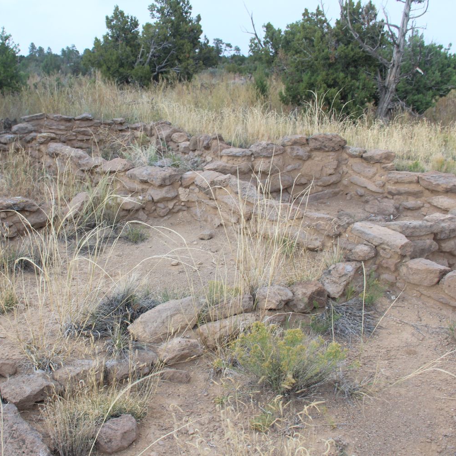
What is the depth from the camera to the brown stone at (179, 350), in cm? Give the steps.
Edges: (157, 355), (202, 345)
Real size across the line of sight ≈ 28.7 cm
Apparent size = √((202 - 157)² + (355 - 345)²) = 46 px
Focal length ≈ 480 px
Distance from the camera = focal length × real size / apparent size = 480 × 28.7 / 46 = 299.5 cm
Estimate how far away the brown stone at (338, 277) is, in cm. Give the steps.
Edges: (319, 279), (362, 279)
Real size across the line of sight ≈ 34.8 cm
Apparent size = 362 - 319 = 43 px
Distance from the camera = focal length × real size / apparent size = 480 × 34.8 / 43 = 388.5 cm
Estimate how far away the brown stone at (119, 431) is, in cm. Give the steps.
Edges: (97, 434), (137, 434)
Real size across the line of sight ≈ 19.7 cm
Apparent size = 137 - 97 = 40 px
Distance from the camera = focal length × real size / apparent size = 480 × 19.7 / 40 = 236.4 cm
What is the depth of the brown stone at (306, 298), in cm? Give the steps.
Edges: (286, 303), (326, 303)
Real size across the line of sight ≈ 29.5 cm
Apparent size = 326 - 286 = 40 px
Distance from the camera = focal length × real size / apparent size = 480 × 29.5 / 40 = 354.0 cm
